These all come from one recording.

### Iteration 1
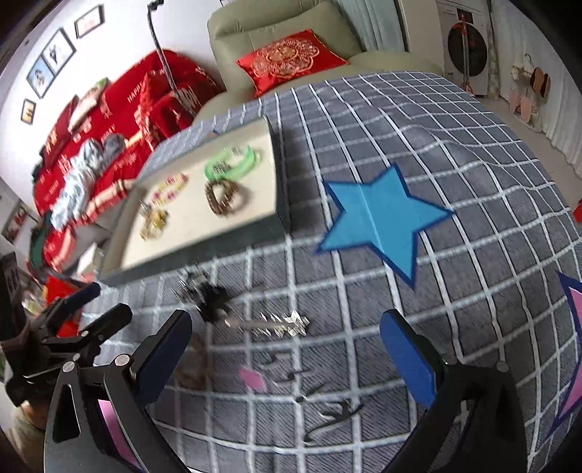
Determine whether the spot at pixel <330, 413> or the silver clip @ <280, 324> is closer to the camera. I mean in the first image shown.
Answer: spot at pixel <330, 413>
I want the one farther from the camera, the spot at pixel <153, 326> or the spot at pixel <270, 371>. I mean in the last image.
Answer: spot at pixel <153, 326>

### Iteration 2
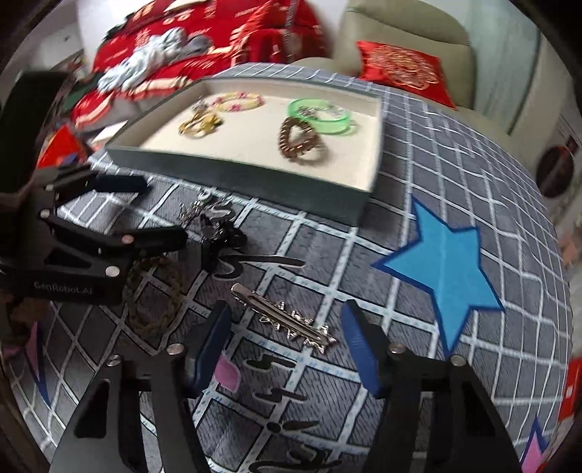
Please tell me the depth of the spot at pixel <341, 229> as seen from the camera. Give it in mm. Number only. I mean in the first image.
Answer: 191

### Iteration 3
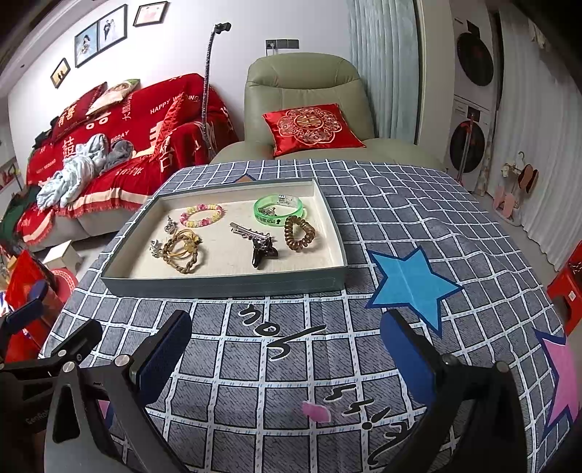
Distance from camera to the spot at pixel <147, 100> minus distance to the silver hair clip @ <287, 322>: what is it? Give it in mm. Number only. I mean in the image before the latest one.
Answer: 828
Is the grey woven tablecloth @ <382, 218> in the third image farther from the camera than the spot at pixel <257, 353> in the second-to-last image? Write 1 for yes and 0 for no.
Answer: 1
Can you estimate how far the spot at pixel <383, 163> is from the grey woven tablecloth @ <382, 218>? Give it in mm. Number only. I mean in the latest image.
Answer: 279
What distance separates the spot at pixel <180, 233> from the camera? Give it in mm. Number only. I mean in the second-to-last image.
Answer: 131
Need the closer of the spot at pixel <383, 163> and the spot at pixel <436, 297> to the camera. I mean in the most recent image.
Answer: spot at pixel <436, 297>
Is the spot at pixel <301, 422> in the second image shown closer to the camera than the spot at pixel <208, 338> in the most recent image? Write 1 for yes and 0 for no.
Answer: 1
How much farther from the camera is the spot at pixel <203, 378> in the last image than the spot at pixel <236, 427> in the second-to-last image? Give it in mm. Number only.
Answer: 68
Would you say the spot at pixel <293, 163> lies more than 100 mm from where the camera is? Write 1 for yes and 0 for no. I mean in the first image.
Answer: 1
